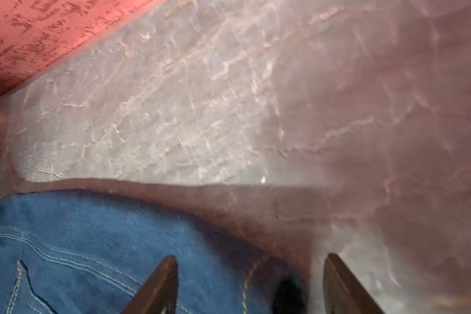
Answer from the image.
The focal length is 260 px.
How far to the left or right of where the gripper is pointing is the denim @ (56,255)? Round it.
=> Left by 16cm
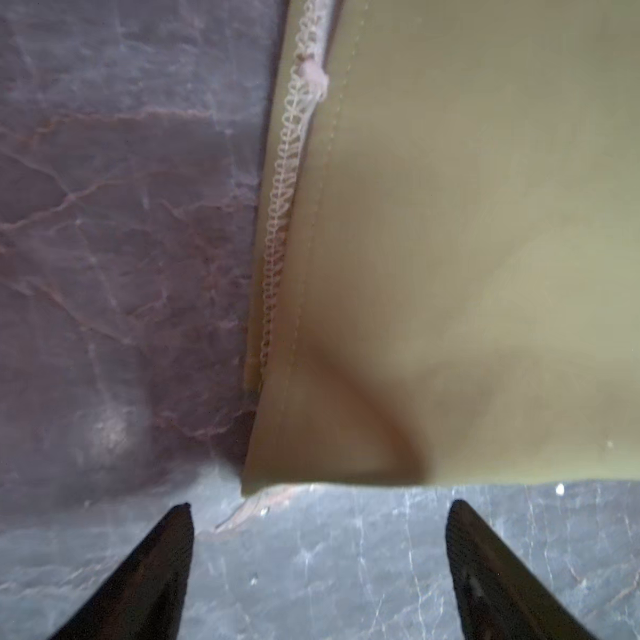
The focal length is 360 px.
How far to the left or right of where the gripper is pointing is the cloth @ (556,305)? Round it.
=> Right by 8cm
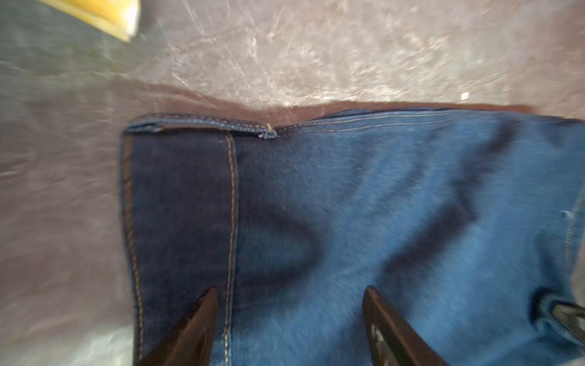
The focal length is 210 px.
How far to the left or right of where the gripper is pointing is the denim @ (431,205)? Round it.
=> Right by 11cm
